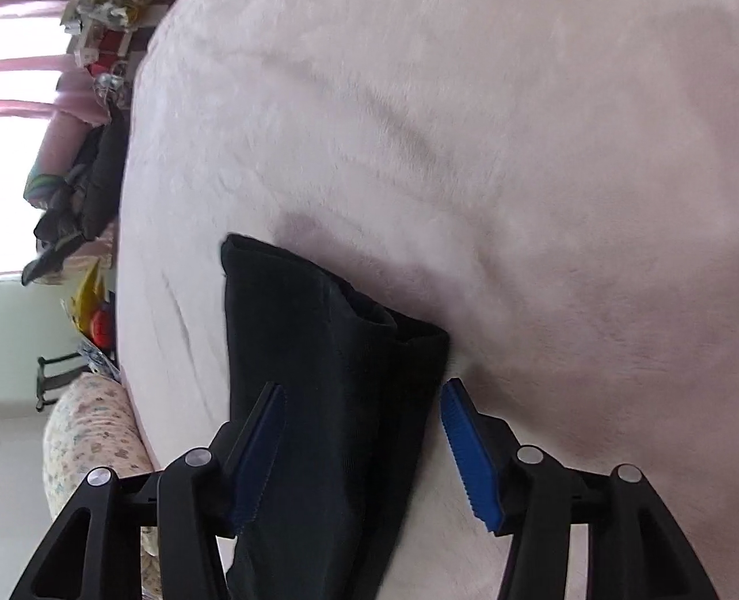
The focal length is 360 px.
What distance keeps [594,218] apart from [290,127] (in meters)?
0.163

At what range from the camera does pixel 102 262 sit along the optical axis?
1.692 m

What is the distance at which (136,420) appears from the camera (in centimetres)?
78.9

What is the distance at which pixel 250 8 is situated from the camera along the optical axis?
0.669ft

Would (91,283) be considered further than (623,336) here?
Yes

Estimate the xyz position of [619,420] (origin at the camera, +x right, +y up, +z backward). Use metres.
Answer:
(0.079, -0.038, -0.087)

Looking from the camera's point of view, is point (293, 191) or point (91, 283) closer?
point (293, 191)

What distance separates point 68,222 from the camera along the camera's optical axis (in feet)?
3.255

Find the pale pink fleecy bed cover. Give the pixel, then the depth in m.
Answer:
[566, 154], 0.091 m

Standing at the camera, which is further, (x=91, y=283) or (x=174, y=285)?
(x=91, y=283)

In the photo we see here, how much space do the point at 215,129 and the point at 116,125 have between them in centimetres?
127.9

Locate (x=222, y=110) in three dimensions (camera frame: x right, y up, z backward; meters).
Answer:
(-0.114, 0.148, -0.233)

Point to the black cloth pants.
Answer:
[330,413]

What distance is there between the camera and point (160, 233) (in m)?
0.335

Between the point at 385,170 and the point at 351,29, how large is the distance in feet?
0.295

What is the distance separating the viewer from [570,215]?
0.094m

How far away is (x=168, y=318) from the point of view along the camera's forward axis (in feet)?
1.088

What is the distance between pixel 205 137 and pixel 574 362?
11.64 inches

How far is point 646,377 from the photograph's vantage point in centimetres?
8.1
